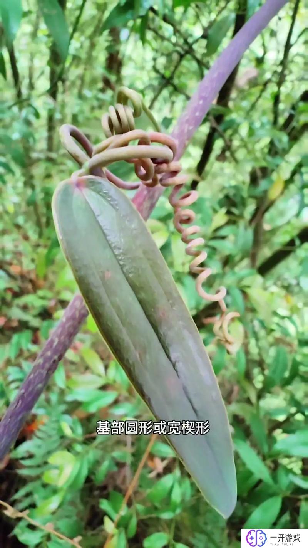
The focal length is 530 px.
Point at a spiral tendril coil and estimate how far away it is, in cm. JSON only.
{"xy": [150, 175], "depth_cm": 18.0}
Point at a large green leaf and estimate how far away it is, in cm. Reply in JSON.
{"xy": [145, 324], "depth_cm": 17.0}
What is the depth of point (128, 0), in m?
0.248
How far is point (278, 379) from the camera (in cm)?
26.8
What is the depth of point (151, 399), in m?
0.170
